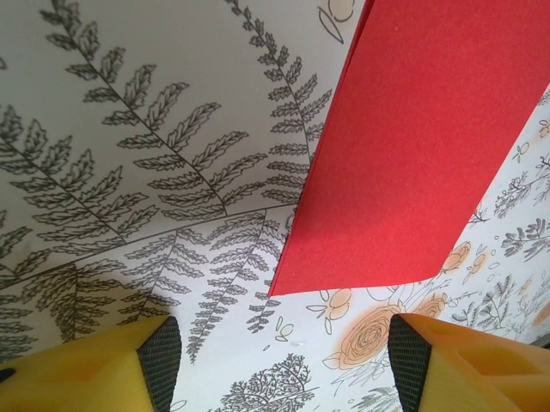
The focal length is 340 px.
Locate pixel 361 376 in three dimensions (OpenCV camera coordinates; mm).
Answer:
(44, 91, 177)

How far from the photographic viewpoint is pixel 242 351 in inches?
4.64

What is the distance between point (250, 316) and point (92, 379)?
2.20 inches

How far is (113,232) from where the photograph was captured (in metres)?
0.075

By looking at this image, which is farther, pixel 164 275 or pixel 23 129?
pixel 164 275

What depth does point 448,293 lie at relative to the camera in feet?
0.596

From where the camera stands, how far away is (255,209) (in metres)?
0.091

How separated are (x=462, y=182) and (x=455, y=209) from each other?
0.043ft

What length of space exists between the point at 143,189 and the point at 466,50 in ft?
0.327

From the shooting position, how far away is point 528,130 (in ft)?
0.464

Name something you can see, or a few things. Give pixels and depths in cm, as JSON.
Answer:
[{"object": "sheet", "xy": [421, 146], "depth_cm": 11.1}]

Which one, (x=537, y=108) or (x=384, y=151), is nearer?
(x=384, y=151)

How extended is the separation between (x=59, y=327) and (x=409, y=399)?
8.6cm

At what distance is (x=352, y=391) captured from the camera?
7.15 inches

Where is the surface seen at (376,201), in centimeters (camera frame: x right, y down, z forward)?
(3.3, -0.2, 11.2)

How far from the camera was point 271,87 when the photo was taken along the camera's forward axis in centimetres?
7.7

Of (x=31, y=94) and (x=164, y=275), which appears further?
(x=164, y=275)

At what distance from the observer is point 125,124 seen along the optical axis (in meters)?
0.066
